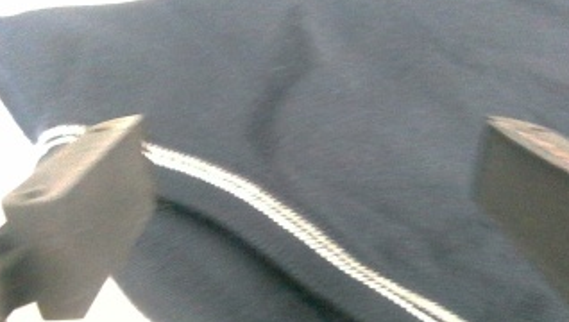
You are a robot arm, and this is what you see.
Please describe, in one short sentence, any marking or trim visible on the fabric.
A pale, ribbed-looking double line runs diagonally across the fabric.
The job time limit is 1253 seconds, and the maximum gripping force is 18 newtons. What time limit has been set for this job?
1253 seconds
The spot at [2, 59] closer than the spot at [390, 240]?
no
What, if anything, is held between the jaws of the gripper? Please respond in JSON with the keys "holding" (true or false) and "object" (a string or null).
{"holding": false, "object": null}
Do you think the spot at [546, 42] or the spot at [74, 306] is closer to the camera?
the spot at [74, 306]
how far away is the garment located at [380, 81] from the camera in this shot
roughly 22.6 centimetres
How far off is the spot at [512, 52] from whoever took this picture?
roughly 26.0 centimetres
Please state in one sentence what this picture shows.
The picture shows a close view of dark fabric with a light-coloured trim, with the two jaws of a gripper visible at the left and right edges.
